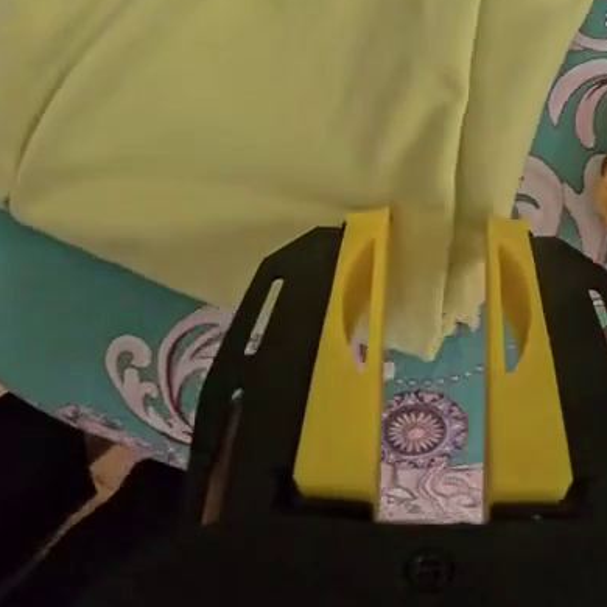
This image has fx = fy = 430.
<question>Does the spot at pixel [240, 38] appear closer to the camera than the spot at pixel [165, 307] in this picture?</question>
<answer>Yes.</answer>
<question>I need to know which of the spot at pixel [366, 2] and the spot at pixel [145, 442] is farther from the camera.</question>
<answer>spot at pixel [145, 442]</answer>
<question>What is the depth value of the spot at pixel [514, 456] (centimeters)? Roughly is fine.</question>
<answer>6</answer>
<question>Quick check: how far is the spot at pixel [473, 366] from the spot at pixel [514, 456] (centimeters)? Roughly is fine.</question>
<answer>14</answer>
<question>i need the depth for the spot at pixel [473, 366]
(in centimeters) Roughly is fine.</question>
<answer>19</answer>
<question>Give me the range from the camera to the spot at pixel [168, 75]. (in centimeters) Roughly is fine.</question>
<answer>17</answer>
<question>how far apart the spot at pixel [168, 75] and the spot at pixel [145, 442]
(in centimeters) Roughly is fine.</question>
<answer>20</answer>
